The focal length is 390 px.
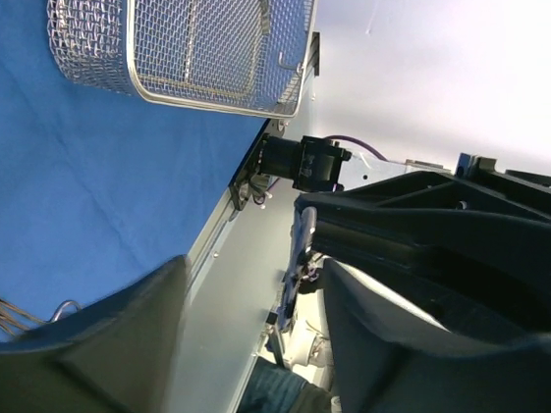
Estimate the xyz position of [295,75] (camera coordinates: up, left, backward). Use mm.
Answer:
(177, -26, -527)

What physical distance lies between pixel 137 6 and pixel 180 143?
0.137 m

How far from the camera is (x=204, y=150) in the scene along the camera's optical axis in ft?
1.482

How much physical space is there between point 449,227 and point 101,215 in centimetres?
26.4

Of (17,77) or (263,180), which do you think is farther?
(263,180)

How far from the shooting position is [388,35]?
72.3 cm

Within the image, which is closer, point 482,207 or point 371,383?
point 371,383

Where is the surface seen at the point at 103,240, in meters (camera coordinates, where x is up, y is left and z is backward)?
(-0.029, 0.146, -0.324)

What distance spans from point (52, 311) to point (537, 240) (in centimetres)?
31.1

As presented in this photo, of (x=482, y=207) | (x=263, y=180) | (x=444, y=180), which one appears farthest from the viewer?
(x=263, y=180)

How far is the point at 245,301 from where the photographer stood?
73.8 centimetres

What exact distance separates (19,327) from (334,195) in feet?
0.770

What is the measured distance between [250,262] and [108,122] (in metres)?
0.464

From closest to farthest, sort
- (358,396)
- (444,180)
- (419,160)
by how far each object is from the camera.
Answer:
(358,396) < (444,180) < (419,160)

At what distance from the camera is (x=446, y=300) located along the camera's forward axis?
0.167 metres

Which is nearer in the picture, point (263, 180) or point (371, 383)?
point (371, 383)

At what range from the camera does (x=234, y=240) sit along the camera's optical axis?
61.5 centimetres

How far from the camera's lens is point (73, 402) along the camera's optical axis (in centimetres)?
6.2

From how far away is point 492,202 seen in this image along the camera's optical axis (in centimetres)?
17.0

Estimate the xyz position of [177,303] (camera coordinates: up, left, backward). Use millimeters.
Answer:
(-33, 34, -130)

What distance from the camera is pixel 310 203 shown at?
0.649 ft

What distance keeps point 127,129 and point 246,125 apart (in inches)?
9.63

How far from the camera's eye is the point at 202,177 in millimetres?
462
